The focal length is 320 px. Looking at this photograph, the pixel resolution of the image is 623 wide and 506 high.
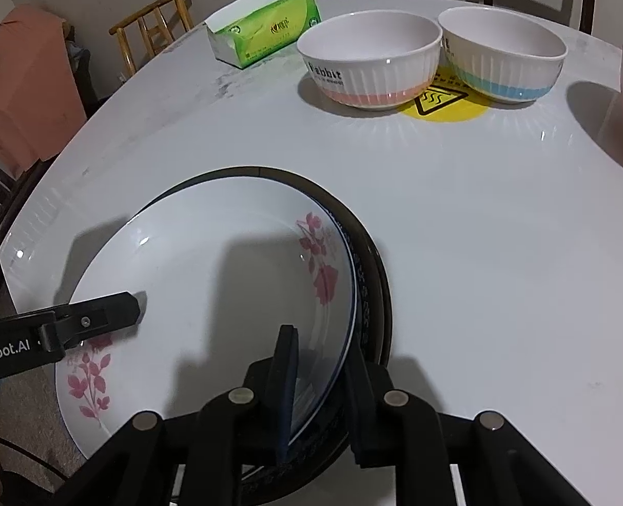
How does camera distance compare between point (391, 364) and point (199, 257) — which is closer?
point (391, 364)

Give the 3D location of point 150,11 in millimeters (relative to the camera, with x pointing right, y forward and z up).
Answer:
(-715, 949, 1066)

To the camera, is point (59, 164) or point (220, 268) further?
point (59, 164)

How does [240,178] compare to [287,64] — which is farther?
[287,64]

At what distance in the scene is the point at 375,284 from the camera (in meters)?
0.137

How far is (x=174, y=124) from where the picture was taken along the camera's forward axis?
32.0 cm

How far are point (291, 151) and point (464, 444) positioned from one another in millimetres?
224

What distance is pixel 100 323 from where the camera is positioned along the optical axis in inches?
5.60

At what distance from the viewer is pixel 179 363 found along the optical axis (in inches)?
6.07

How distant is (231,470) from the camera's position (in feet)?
0.167

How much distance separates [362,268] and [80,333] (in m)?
0.148

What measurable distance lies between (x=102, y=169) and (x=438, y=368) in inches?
16.22

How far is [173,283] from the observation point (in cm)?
18.5

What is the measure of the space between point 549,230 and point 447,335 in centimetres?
9.5

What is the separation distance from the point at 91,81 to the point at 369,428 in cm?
283.8

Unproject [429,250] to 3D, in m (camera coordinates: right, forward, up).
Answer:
(0.066, 0.169, 0.001)

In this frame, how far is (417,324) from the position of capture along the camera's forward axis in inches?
5.95

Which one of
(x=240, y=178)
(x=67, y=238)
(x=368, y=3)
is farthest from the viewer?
(x=368, y=3)

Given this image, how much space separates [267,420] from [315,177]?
17.6 centimetres

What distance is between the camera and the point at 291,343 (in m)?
0.101

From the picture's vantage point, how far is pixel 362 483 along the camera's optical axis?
0.388 ft

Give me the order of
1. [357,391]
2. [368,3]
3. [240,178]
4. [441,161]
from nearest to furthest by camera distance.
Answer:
[357,391], [240,178], [441,161], [368,3]

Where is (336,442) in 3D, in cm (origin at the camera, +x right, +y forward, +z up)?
(1.0, 10.8, -7.5)
